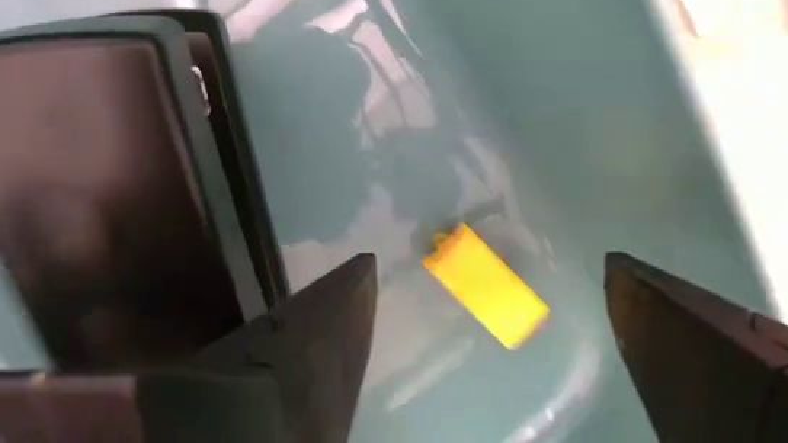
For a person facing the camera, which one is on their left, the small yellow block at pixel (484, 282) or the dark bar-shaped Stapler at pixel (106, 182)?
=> the small yellow block
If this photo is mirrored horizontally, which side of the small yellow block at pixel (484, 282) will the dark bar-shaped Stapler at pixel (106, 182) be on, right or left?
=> right
